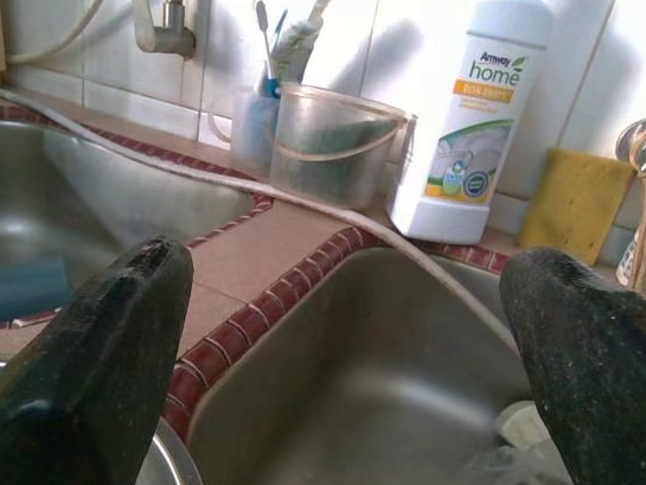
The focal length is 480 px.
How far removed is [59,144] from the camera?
54.5 cm

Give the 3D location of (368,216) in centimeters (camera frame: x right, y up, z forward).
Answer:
(4.0, 2.4, 42.9)

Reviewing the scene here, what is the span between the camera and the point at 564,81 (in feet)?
1.369

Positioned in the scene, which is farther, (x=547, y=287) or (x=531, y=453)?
(x=531, y=453)

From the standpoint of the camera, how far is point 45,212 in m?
0.576

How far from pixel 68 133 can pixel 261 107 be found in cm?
24.7

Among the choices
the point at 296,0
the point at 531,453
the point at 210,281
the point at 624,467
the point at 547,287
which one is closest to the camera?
the point at 624,467

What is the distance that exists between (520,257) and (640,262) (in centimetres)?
34.9

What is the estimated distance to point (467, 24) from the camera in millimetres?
338

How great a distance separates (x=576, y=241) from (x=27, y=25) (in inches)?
28.04

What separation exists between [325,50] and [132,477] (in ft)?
1.569

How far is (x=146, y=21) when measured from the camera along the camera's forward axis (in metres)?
0.474

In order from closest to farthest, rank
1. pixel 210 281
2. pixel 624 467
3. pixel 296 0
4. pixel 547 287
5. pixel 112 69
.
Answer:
1. pixel 624 467
2. pixel 547 287
3. pixel 210 281
4. pixel 296 0
5. pixel 112 69

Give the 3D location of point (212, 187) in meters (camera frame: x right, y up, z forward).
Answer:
(-0.111, 0.055, 0.475)

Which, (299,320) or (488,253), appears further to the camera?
(488,253)

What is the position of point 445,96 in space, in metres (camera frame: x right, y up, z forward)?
(0.092, 0.110, 0.361)

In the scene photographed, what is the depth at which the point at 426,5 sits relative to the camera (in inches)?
17.30

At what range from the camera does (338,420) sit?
411 mm

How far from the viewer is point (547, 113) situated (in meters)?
0.429

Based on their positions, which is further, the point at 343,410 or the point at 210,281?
the point at 343,410

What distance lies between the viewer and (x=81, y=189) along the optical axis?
55.3cm

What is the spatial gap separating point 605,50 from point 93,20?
1.852ft

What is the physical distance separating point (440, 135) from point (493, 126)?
1.61 inches
